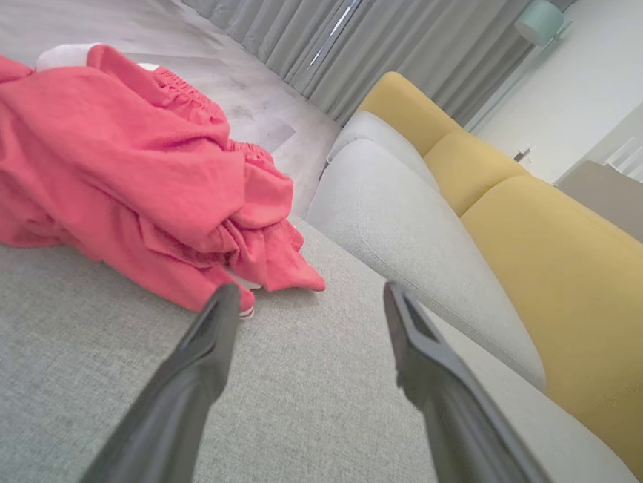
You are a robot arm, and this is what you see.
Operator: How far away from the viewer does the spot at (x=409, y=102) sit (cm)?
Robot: Maybe 265.7 cm.
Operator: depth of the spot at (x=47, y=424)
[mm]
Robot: Roughly 138 mm.
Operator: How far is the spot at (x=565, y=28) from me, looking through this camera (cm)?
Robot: I'd estimate 291.6 cm.
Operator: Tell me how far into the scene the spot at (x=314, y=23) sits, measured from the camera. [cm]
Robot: 327.4 cm or so.
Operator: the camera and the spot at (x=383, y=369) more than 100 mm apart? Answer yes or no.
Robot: Yes
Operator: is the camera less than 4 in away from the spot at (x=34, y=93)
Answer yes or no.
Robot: No
